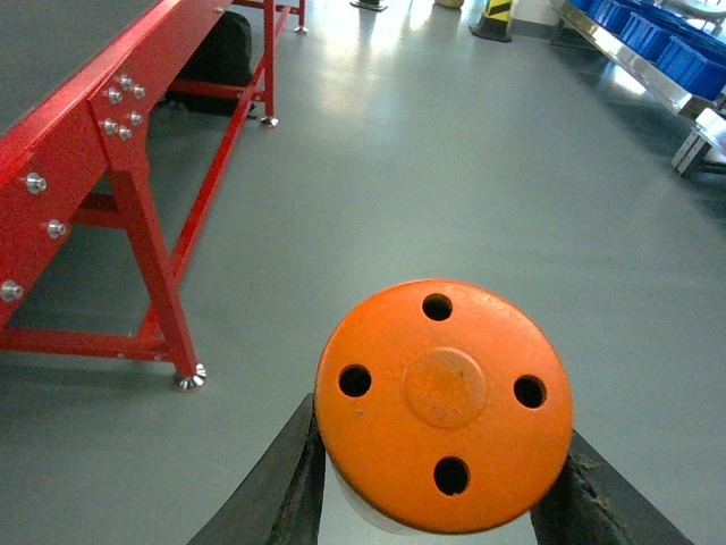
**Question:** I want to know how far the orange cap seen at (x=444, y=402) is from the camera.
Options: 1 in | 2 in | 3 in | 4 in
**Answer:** 3 in

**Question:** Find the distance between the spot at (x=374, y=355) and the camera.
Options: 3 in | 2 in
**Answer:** 3 in

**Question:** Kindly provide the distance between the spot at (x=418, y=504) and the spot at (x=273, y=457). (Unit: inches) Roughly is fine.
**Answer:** 1 in

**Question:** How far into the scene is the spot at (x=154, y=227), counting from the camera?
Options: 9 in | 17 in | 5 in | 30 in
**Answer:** 30 in

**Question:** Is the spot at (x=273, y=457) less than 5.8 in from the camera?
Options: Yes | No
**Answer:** Yes

